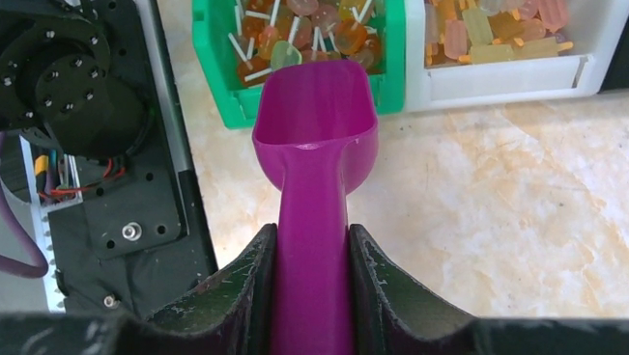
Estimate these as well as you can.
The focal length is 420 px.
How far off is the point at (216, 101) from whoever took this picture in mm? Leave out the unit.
268
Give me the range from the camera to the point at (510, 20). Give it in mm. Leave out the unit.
268
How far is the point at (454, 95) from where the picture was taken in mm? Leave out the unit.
259
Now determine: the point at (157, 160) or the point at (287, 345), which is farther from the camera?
point at (157, 160)
